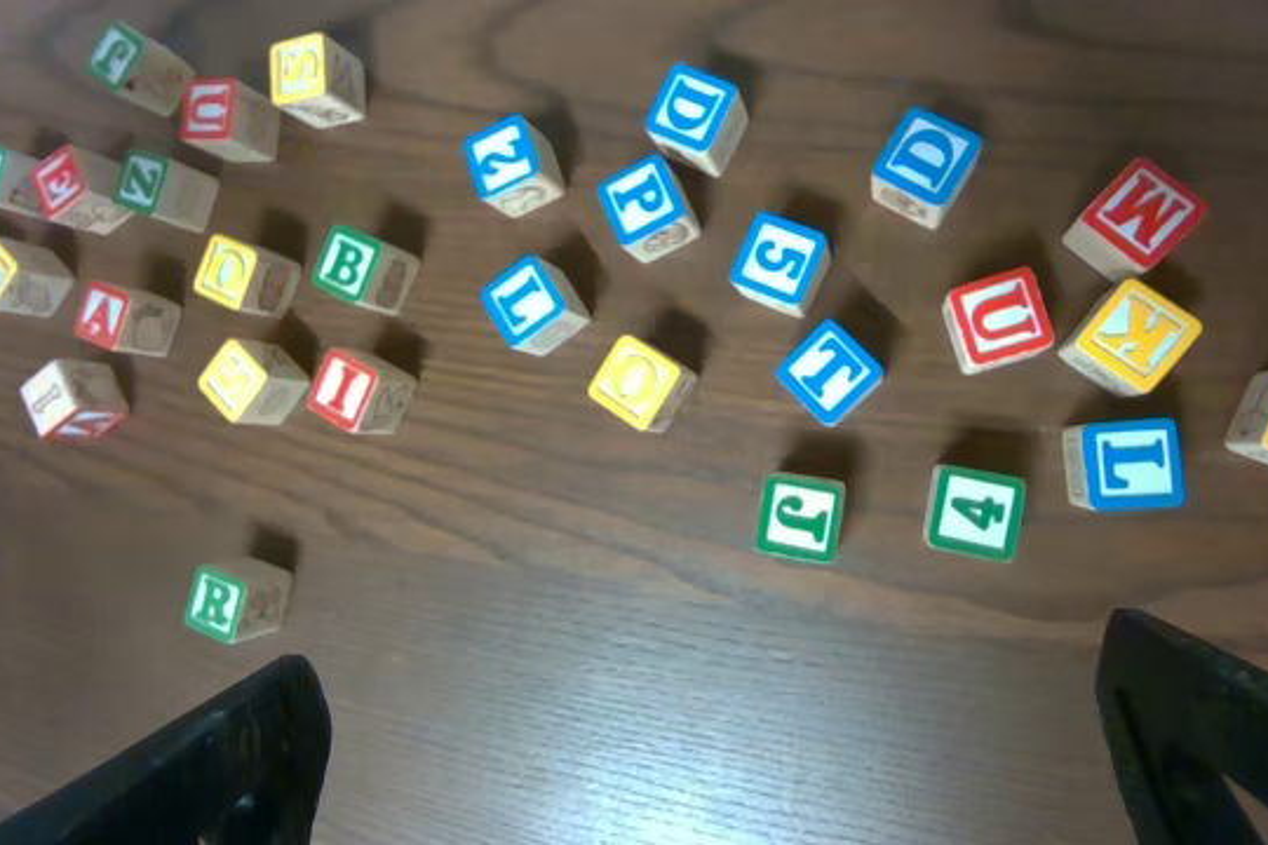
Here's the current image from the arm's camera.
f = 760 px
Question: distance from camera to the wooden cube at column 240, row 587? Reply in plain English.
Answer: 0.351 meters or so.

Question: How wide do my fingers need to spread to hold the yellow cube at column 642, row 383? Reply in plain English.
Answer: That'd be about 0.034 meters.

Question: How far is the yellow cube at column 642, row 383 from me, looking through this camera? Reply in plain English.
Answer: The camera is 0.307 meters from the yellow cube at column 642, row 383.

